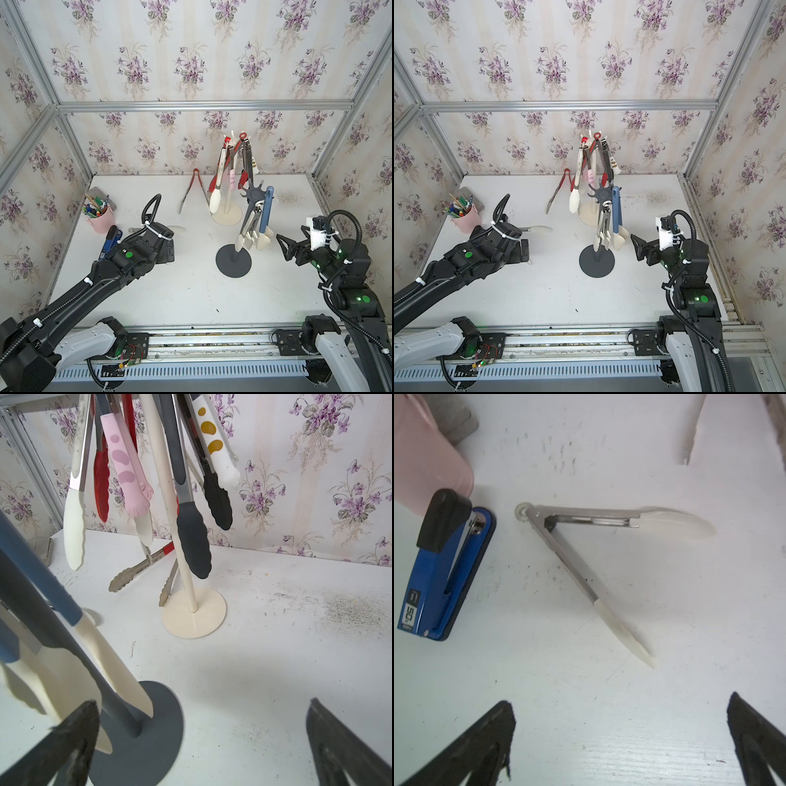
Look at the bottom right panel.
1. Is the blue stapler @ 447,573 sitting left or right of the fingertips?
left
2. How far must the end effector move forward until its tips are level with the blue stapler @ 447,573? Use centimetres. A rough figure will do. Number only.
15
